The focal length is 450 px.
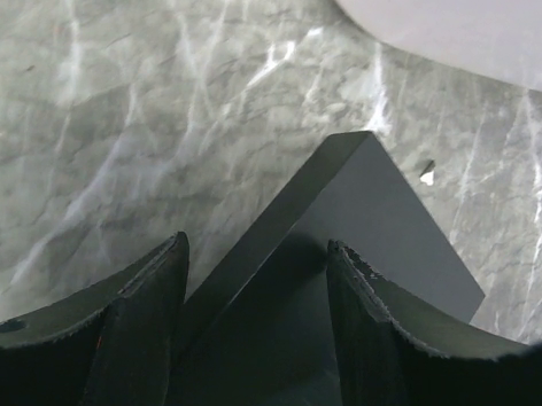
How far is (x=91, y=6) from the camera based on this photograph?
13.5cm

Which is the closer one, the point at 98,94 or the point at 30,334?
the point at 30,334

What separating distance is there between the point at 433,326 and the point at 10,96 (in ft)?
0.407

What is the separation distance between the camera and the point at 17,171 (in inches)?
5.05

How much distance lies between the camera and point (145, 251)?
0.148 meters

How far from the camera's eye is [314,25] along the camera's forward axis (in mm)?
175

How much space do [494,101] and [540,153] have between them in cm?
5.2

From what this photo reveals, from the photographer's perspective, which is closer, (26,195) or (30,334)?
(30,334)

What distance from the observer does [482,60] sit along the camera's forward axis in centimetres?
21.0

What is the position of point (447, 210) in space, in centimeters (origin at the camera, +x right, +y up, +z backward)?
(8.7, -0.4, -22.0)

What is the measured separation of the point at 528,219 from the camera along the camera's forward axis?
0.256 m

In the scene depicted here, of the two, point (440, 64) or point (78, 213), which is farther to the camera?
point (440, 64)

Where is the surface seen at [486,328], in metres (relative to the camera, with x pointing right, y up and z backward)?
(0.116, -0.068, -0.241)

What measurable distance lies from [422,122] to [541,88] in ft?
0.266

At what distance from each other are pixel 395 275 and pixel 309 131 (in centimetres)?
6.5

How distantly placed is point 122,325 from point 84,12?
98mm

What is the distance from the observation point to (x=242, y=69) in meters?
0.161

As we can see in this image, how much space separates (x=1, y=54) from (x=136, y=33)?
1.53 inches

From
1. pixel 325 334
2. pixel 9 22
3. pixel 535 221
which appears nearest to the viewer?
pixel 9 22

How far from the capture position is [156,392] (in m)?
0.115

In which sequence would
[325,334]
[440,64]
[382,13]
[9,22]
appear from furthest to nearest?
[440,64] → [382,13] → [325,334] → [9,22]

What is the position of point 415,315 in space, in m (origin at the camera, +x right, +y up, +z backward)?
(0.027, -0.021, -0.084)

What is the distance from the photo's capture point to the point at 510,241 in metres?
0.248
